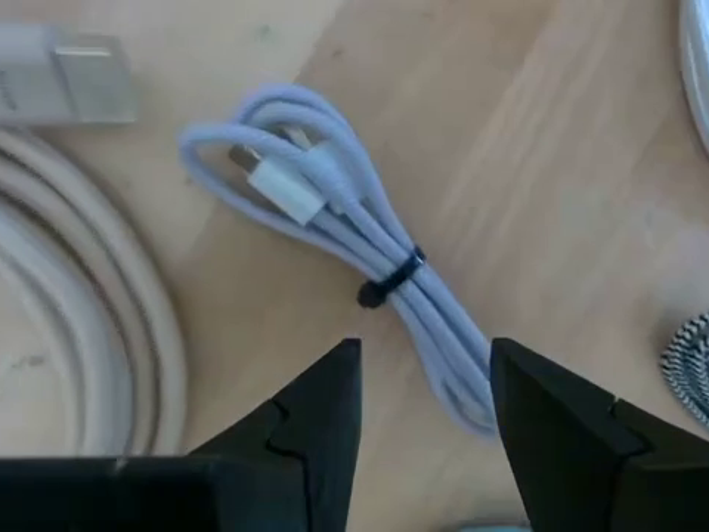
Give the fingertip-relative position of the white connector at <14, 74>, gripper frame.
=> left by 8 centimeters; up by 6 centimeters; forward by 0 centimeters
